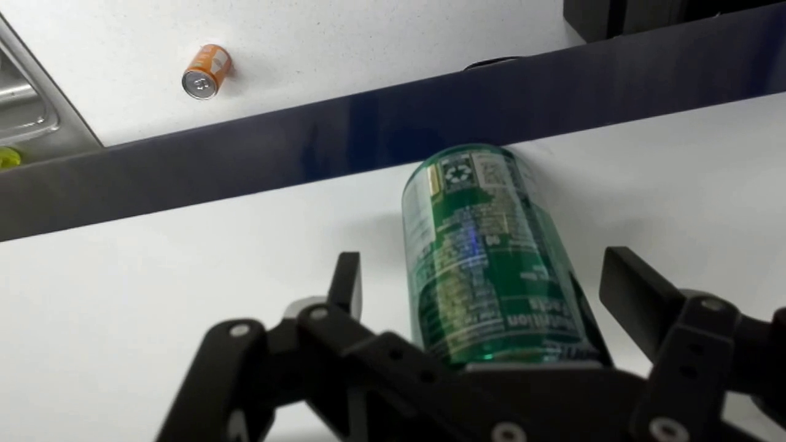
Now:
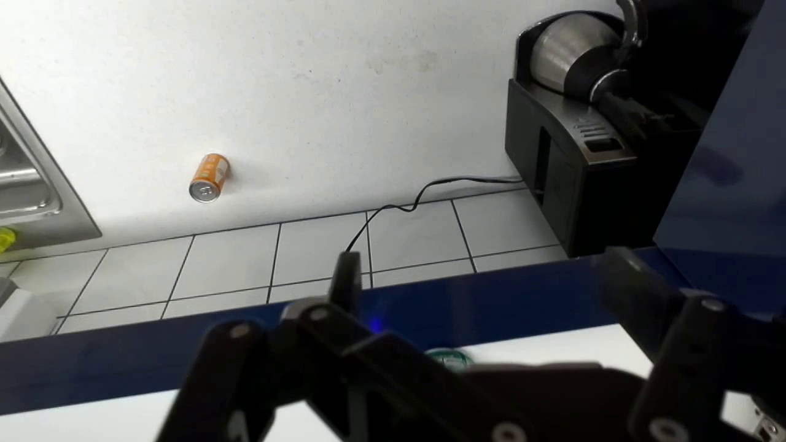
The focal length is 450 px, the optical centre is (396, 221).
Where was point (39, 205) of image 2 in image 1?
[37, 121]
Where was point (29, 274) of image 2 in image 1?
hidden
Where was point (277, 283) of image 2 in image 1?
hidden
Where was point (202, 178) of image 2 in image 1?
[195, 68]
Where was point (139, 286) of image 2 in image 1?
hidden
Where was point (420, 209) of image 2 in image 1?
hidden
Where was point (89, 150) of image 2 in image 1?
[73, 49]
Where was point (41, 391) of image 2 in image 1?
out of view
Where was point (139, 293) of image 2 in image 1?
hidden
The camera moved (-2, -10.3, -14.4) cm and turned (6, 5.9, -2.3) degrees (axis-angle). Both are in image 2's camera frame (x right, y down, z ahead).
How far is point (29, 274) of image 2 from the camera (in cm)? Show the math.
In image 1: hidden, so can't triangulate
Estimated depth: about 98.8 cm
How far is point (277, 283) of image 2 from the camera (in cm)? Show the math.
In image 1: hidden, so can't triangulate
Estimated depth: about 87.6 cm
